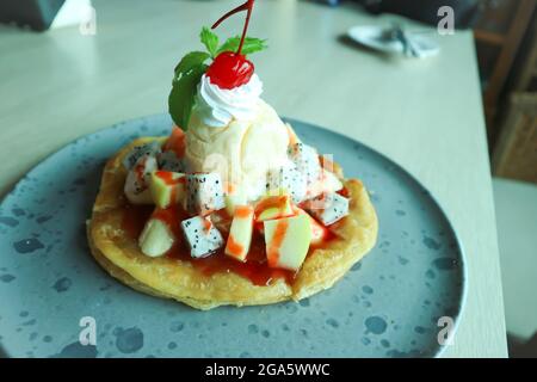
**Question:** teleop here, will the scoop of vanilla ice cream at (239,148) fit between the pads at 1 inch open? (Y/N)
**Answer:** N

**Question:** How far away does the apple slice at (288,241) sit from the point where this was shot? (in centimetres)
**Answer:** It's roughly 39.4 centimetres from the lens.

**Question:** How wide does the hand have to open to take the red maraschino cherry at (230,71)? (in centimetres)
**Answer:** Looks like 2.6 centimetres.

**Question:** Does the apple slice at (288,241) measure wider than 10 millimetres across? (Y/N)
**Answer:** Y

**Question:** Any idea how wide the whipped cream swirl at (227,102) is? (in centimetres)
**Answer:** Just about 3.7 centimetres.

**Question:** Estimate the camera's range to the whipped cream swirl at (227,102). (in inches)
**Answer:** About 15.8 inches.

